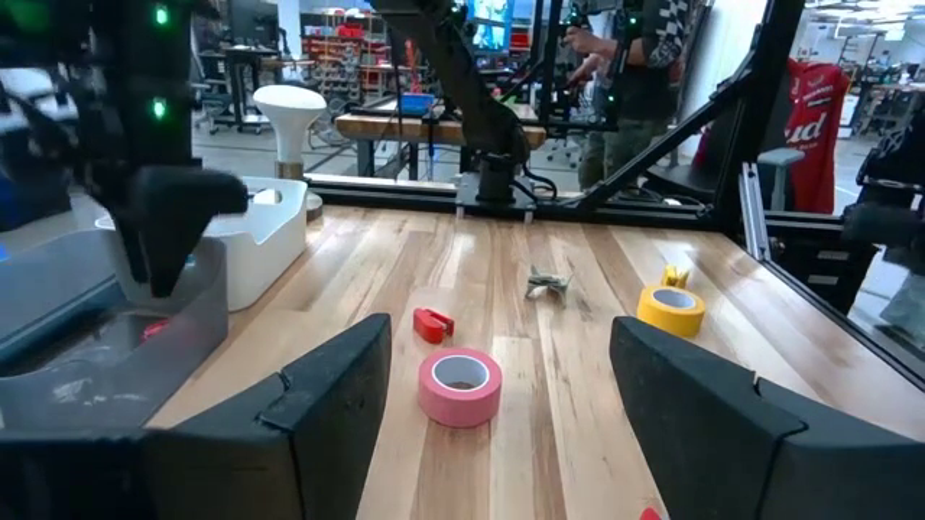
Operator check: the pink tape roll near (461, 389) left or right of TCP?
left

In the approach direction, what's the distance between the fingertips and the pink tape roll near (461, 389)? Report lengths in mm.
178

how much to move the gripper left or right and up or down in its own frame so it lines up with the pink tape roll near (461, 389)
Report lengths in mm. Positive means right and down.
(-14, 136)

